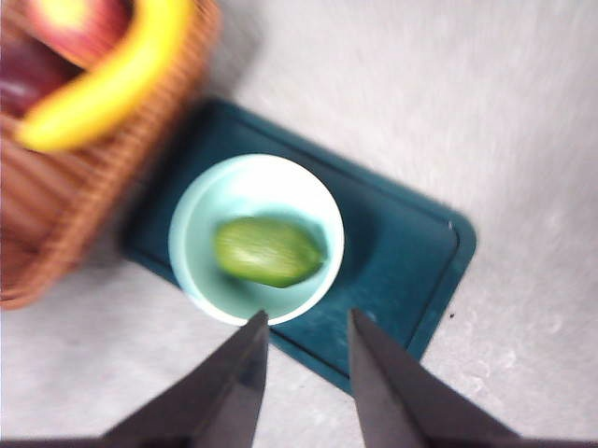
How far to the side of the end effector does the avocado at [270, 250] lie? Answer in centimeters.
left by 2.6 centimeters
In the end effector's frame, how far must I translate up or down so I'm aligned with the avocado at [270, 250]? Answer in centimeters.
down by 5.2 centimeters
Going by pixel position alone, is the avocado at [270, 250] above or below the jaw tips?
above
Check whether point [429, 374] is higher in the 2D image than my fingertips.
no
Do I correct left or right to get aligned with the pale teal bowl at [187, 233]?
left
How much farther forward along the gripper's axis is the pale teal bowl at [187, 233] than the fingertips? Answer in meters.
approx. 0.177 meters
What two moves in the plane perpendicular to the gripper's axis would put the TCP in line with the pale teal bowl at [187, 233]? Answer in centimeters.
left by 8.7 centimeters; down by 4.6 centimeters
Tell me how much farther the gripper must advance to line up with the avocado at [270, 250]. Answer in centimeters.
approx. 16.1 centimeters
